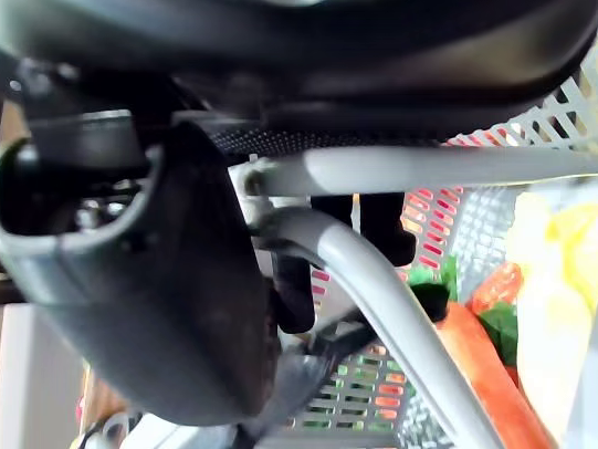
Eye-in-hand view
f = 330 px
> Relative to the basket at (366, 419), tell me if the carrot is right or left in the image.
right
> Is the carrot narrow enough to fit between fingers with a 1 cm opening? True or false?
false
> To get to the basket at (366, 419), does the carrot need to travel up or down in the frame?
down
